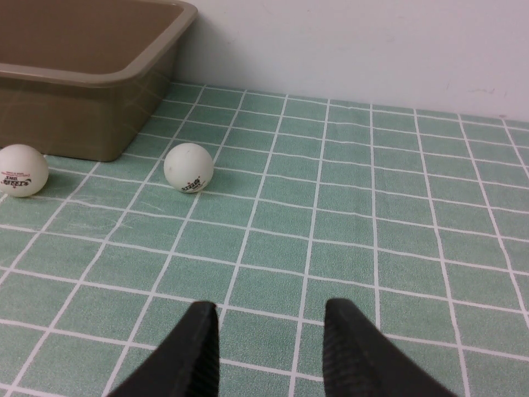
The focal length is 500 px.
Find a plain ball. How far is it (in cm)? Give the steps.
Location: (19, 164)
Endpoints: (0, 189), (38, 151)
Size in pixels = √((38 - 0)² + (189 - 151)²) = 54 px
Actual size ≈ 3.9 cm
Depth = focal length · actual size / size in pixels = 500 · 3.9 / 54 = 36.1 cm
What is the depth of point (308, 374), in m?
0.281
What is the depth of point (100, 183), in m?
0.416
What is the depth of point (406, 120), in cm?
55.1
